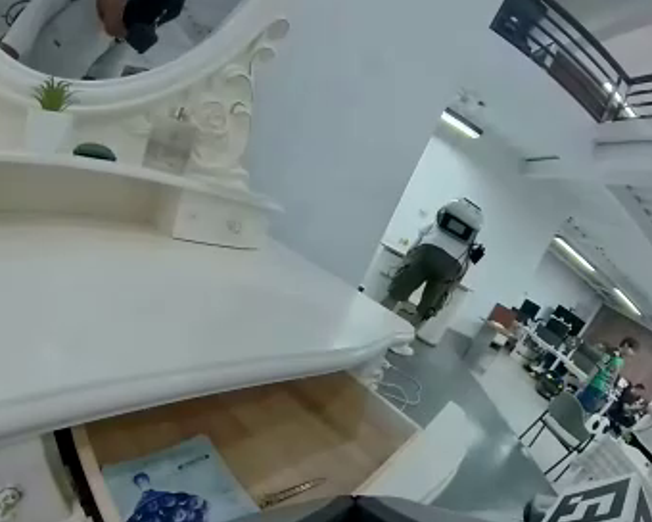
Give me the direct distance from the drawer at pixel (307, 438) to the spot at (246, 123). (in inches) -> 21.4 in
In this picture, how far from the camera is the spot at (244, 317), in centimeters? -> 28.1 cm
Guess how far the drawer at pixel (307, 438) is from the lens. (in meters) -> 0.314 m
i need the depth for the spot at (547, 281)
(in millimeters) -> 3960 mm
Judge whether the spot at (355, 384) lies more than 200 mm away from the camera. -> yes
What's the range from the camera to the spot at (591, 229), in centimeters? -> 342.3 cm
